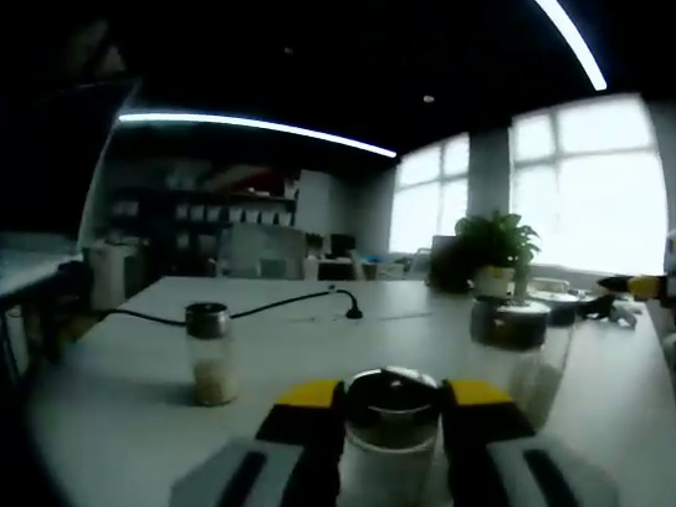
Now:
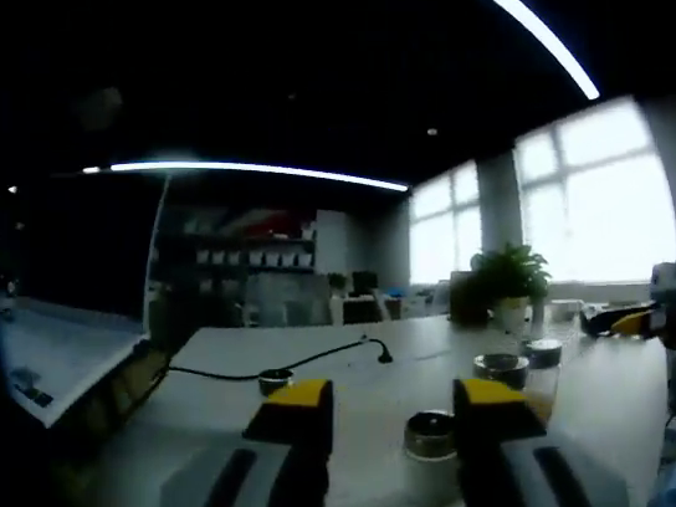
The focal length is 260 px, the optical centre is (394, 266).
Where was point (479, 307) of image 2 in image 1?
[459, 276]
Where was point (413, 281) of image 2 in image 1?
[392, 249]
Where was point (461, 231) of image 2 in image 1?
[447, 202]
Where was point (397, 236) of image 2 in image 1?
[380, 202]
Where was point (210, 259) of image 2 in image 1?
[189, 214]
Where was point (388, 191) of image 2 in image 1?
[376, 156]
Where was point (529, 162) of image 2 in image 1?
[525, 141]
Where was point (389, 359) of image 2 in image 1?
[358, 315]
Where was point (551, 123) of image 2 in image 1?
[552, 107]
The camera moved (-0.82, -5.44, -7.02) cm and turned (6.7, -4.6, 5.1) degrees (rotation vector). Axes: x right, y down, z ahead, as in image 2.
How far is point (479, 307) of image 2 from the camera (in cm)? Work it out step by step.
Same point in image 1: (459, 276)
Lens distortion: small
With the camera's turn undone = (459, 276) rotated by (-6.7, 4.6, -5.1) degrees = (485, 300)
Parallax in y = 300 - 307 = -7 px, too small to triangulate
Estimated depth: about 113.6 cm
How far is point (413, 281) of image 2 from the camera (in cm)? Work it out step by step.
Same point in image 1: (392, 249)
Lens distortion: small
With the camera's turn undone = (392, 249) rotated by (-6.7, 4.6, -5.1) degrees = (413, 279)
Parallax in y = 279 - 281 = -2 px, too small to triangulate
Estimated depth: about 454.6 cm
